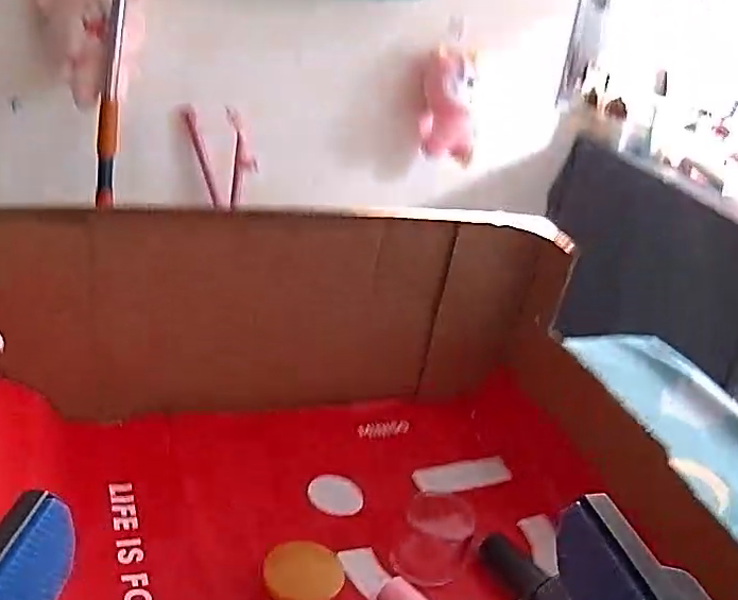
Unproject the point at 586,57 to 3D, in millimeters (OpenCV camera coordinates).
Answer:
(550, -601, 1497)

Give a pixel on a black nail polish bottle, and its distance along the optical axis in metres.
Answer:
(534, 586), 0.304 metres

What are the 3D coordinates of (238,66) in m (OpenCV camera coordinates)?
(-0.242, -0.447, 1.178)

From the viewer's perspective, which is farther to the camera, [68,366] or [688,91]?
[688,91]

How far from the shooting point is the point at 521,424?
43.4 cm

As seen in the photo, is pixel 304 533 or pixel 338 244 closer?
pixel 304 533

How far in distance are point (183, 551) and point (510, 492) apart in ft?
0.67

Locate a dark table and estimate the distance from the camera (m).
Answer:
(687, 278), 1.269 m

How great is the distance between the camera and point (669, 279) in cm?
131.2

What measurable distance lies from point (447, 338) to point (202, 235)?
18.0cm

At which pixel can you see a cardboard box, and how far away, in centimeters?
[627,465], 35.2 centimeters

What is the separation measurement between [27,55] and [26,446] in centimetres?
97.7

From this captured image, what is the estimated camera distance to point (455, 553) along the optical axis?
306 mm

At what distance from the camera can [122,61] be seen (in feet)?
3.27

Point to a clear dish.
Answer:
(433, 546)

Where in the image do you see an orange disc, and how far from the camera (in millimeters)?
[305,575], 279 millimeters

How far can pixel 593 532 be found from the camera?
98mm

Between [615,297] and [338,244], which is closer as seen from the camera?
[338,244]

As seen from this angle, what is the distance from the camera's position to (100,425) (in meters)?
0.36

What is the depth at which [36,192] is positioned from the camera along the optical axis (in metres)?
1.14

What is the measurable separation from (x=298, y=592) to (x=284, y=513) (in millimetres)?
69

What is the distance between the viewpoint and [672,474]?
321mm
